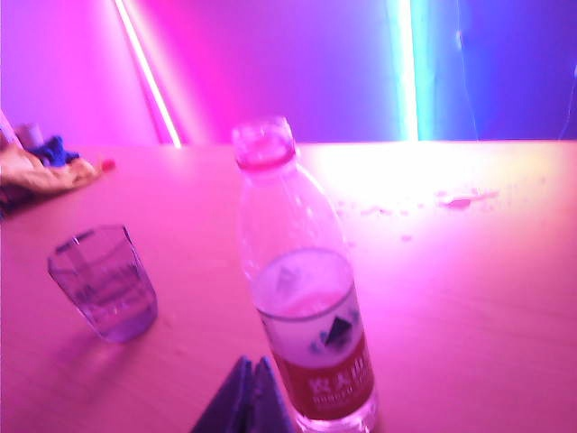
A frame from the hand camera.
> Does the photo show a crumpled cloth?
yes
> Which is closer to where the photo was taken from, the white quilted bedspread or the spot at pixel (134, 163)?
not visible
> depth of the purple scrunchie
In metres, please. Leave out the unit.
not in frame
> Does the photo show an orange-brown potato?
no
